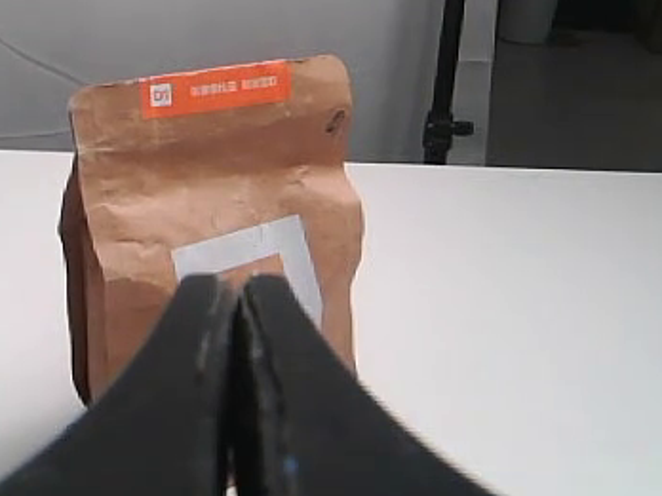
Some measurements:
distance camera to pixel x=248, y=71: 35 cm
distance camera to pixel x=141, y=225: 34 cm
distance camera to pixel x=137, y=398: 9 cm
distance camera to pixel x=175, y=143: 34 cm
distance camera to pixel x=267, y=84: 36 cm
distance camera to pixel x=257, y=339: 10 cm
